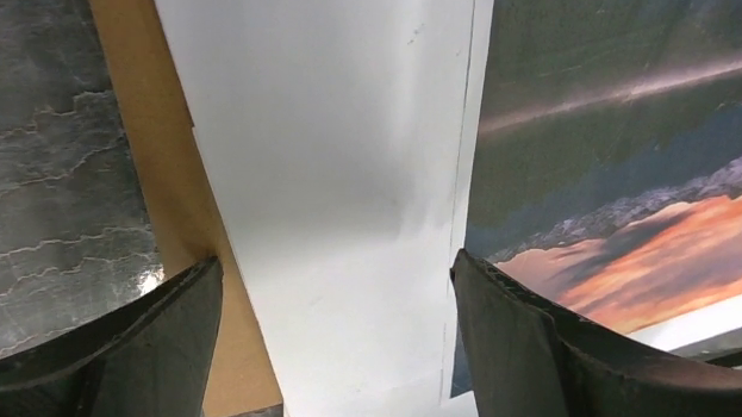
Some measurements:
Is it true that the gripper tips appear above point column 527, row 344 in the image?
yes
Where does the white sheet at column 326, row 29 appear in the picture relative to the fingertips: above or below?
above
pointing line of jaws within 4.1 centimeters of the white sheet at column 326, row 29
no
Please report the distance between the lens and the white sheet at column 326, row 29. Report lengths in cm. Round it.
11
